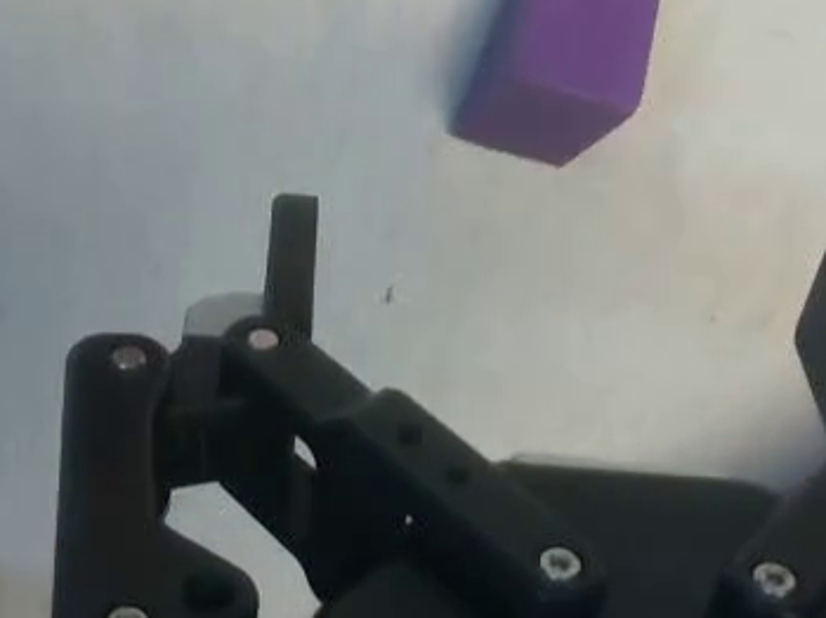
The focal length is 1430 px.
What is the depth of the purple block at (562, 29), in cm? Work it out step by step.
Real size ≈ 3.2 cm
Endpoints: (504, 6), (647, 62)
Apparent size = √((647 - 504)² + (62 - 6)²) = 154 px
Depth = focal length · real size / apparent size = 1430 · 3.2 / 154 = 29.7 cm
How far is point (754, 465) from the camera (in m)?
0.406
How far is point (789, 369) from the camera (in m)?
0.384
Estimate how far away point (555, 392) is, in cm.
38.4
